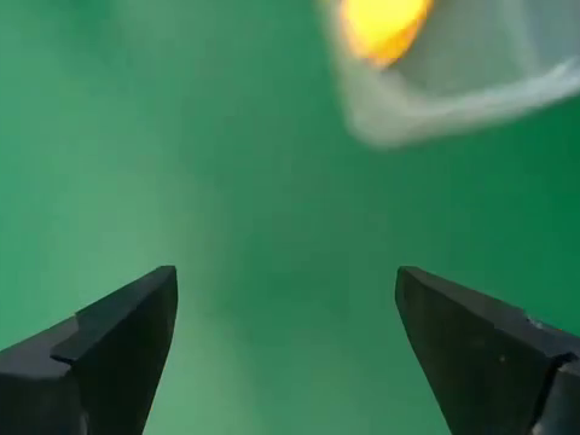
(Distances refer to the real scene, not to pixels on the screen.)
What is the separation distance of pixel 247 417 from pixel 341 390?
2.20 inches

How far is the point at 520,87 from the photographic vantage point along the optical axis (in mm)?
258

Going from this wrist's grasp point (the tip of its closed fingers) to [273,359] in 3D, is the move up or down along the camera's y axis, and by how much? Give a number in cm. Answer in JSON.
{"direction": "down", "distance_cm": 6.2}

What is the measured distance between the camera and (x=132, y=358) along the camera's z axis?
0.242ft

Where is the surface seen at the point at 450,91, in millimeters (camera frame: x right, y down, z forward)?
(100, -79, 255)

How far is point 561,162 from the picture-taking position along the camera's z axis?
0.843 feet

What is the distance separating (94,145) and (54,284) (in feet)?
0.287

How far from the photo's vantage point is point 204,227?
232 mm

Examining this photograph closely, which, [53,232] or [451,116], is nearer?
[53,232]

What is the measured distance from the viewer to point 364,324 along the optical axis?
233 millimetres

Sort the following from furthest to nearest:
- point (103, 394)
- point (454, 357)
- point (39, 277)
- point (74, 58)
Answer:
point (74, 58) → point (39, 277) → point (454, 357) → point (103, 394)

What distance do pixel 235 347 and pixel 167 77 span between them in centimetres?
17.2

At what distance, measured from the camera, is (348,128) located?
0.816 feet

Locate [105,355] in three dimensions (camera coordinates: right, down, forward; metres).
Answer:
(-0.031, 0.024, 0.064)

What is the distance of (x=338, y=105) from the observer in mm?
250

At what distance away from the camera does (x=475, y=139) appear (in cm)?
25.4

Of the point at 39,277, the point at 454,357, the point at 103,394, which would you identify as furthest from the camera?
the point at 39,277

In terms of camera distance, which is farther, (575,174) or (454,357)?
(575,174)

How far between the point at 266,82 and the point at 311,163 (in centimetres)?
6.0

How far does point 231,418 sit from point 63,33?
10.30 inches

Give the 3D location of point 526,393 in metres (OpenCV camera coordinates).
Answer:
(0.039, 0.029, 0.068)

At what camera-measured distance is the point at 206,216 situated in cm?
23.3

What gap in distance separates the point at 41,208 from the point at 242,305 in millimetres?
135

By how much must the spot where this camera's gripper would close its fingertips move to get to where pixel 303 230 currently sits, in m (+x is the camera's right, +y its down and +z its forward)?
(0.007, -0.013, 0.128)

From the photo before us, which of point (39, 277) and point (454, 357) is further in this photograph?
point (39, 277)

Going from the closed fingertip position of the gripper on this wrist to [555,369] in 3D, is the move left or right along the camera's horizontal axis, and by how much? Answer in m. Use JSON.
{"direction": "right", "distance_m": 0.040}

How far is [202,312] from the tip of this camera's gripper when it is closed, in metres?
0.131
